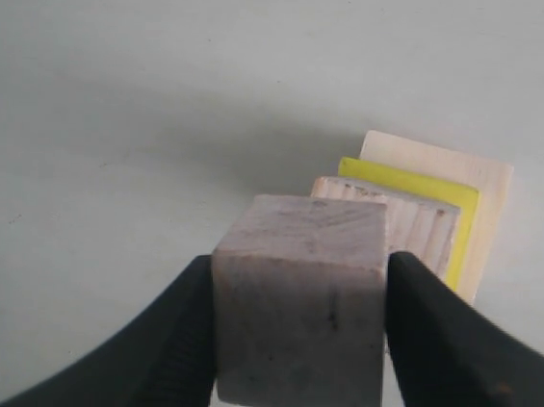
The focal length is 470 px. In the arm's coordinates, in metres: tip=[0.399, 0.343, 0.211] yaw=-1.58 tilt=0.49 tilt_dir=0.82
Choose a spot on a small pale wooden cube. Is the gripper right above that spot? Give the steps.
Small pale wooden cube: at (297, 267)
Going straight down, the gripper lands at: (304, 291)
Error right in the picture ≈ 0.006 m
Error up in the picture ≈ 0.011 m
Picture right, in the arm's axes = (cos(yaw), sin(yaw)) = (cos(-1.58), sin(-1.58)) = (-0.009, -1.000)
Picture up, in the arm's axes = (-sin(yaw), cos(yaw)) = (1.000, -0.009)
Move = error right × picture right + error up × picture up = 0.006 × (-0.009, -1.000) + 0.011 × (1.000, -0.009) = (0.011, -0.006) m
Target = tip + move = (0.399, 0.343) + (0.011, -0.006) = (0.410, 0.337) m
Distance to move = √(0.011² + (-0.006)²) = 0.013 m
Lined up (within 0.02 m)? 0.013 < 0.02, so yes
